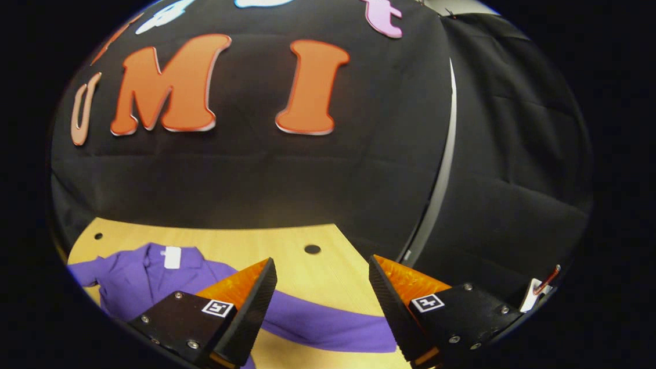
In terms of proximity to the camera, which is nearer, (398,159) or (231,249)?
(231,249)

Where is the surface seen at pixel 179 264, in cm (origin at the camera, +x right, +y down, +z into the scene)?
(-40.6, 25.7, 34.6)

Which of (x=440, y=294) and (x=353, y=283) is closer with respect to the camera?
(x=440, y=294)

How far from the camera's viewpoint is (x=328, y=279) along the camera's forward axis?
44.3 centimetres

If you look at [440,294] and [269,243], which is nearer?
[440,294]

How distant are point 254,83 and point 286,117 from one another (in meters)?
0.128

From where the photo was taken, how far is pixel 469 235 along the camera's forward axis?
22.72 inches

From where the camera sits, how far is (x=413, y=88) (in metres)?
0.504

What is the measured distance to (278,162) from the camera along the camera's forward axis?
1.624 feet

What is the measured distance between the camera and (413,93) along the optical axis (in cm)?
51.5

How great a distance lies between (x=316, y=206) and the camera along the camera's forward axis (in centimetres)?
64.1

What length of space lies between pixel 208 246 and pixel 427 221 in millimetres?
873

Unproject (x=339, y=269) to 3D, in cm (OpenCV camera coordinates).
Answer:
(3.8, 27.7, 49.0)

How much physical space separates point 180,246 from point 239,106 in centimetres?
51.1

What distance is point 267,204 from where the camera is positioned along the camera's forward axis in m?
0.570

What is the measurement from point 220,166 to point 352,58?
1.607 feet

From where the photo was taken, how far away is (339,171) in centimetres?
58.4

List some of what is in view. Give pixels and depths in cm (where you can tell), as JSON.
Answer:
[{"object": "table", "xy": [314, 270], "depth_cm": 47.5}, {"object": "unfolded shirt", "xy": [140, 279]}, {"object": "sleeve", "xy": [332, 325]}]
